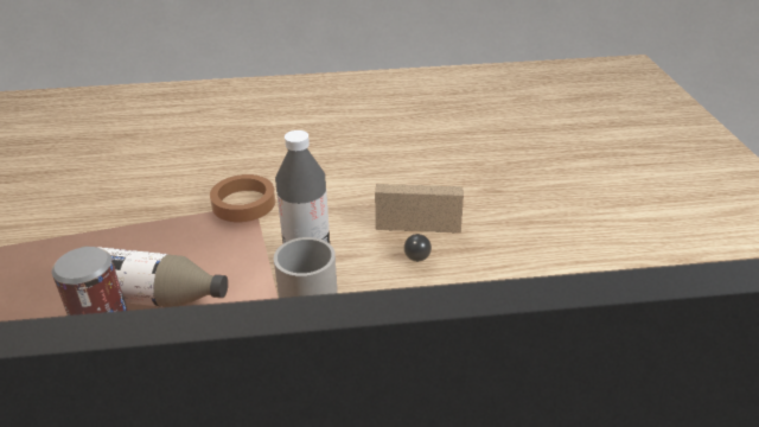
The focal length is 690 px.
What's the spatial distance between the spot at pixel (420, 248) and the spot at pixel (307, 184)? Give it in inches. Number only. 7.4
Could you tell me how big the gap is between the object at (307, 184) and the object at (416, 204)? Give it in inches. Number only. 3.4
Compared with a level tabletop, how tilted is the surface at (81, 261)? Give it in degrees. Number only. 0
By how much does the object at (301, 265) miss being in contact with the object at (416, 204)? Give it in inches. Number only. 5.2
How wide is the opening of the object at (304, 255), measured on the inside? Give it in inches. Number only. 2.8
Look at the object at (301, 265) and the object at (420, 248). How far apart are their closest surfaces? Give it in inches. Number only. 4.3
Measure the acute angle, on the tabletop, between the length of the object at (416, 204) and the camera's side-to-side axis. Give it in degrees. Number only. 5
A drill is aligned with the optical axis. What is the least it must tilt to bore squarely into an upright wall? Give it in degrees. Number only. 35
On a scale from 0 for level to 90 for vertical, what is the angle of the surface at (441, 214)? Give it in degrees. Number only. 90
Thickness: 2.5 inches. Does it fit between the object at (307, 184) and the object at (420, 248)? Yes
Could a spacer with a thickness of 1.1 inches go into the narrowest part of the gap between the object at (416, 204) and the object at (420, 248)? Yes
